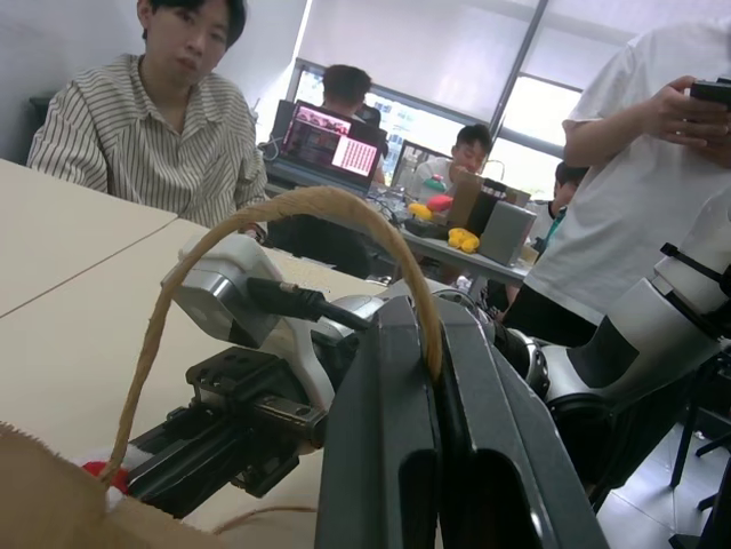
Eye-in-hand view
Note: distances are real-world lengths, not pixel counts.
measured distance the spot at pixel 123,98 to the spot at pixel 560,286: 97.9 cm
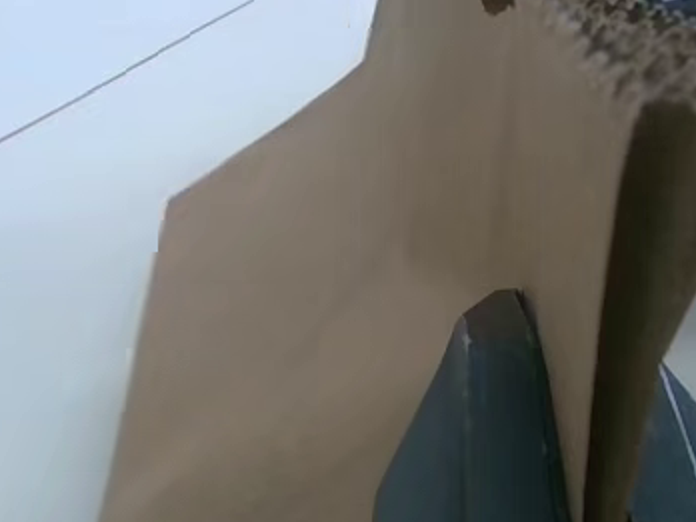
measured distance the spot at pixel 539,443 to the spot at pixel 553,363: 1.0 cm
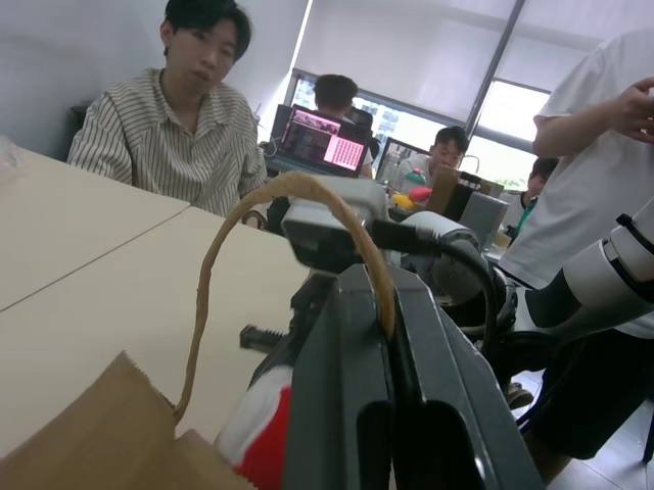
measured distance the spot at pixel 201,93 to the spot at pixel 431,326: 102.3 cm
